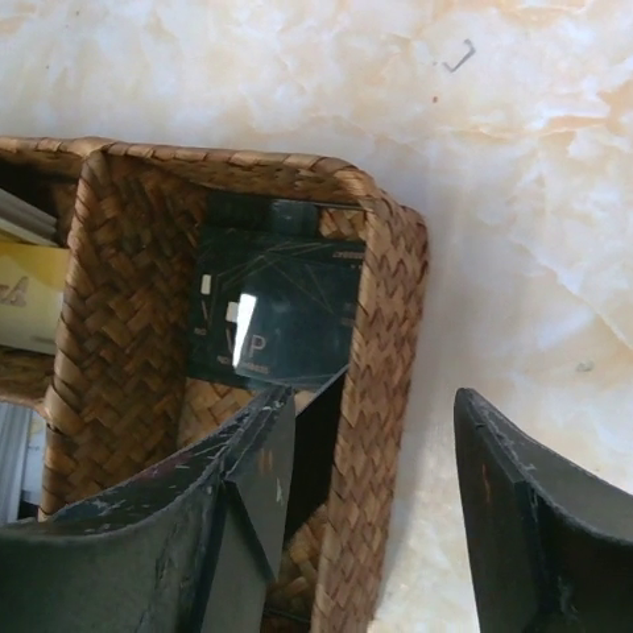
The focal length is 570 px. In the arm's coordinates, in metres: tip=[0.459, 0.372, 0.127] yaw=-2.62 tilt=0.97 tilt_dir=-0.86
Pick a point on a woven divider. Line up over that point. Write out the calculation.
Woven divider: at (123, 408)
Where the gripper would land: (435, 385)
Error right in the image ~ -0.121 m
Error up in the image ~ -0.009 m
Image right, in the arm's axes = (cos(yaw), sin(yaw)) = (cos(-2.62), sin(-2.62)) = (-0.867, -0.498)
Image up, in the arm's axes = (-sin(yaw), cos(yaw)) = (0.498, -0.867)
Move = error right * image right + error up * image up = -0.121 * (-0.867, -0.498) + (-0.009) * (0.498, -0.867) = (0.100, 0.068) m
Target = tip + move = (0.459, 0.372) + (0.100, 0.068) = (0.559, 0.440) m
Distance to move = sqrt(0.100**2 + 0.068**2) = 0.121 m
Lined up before moving (within 0.02 m)? 0.121 >= 0.02, so no
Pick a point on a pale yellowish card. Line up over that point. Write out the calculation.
Pale yellowish card: at (5, 276)
Where the gripper would land: (435, 385)
Error right in the image ~ -0.224 m
Error up in the image ~ 0.054 m
Image right, in the arm's axes = (cos(yaw), sin(yaw)) = (cos(-2.62), sin(-2.62)) = (-0.867, -0.498)
Image up, in the arm's axes = (-sin(yaw), cos(yaw)) = (0.498, -0.867)
Move = error right * image right + error up * image up = -0.224 * (-0.867, -0.498) + 0.054 * (0.498, -0.867) = (0.221, 0.065) m
Target = tip + move = (0.459, 0.372) + (0.221, 0.065) = (0.680, 0.437) m
Distance to move = sqrt(0.221**2 + 0.065**2) = 0.230 m
Lined up before moving (within 0.02 m)? 0.230 >= 0.02, so no
